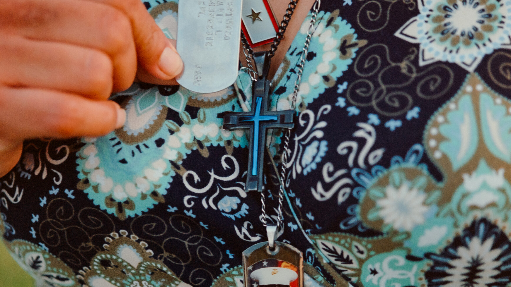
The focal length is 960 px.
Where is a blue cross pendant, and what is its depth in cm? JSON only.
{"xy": [258, 132], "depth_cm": 41.6}
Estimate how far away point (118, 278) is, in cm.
45.0
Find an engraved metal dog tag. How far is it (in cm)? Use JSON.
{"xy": [209, 34], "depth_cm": 43.0}
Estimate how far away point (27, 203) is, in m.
0.443
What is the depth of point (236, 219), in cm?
42.3
